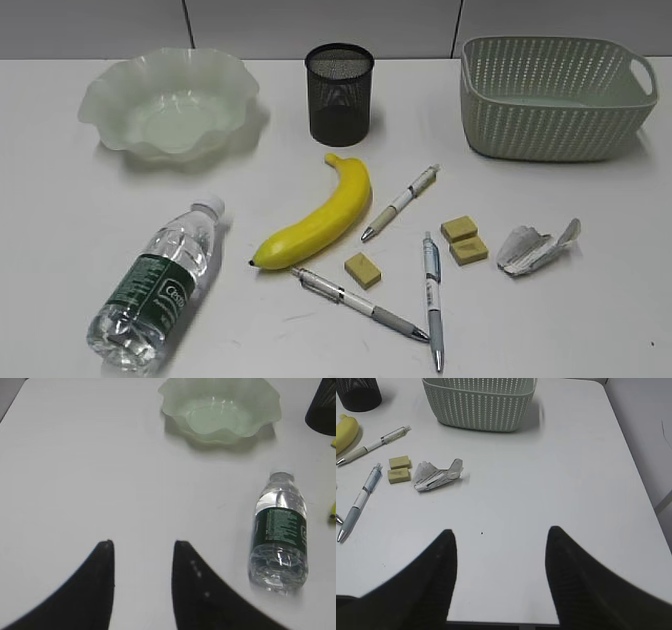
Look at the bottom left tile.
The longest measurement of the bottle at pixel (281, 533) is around 164 mm.
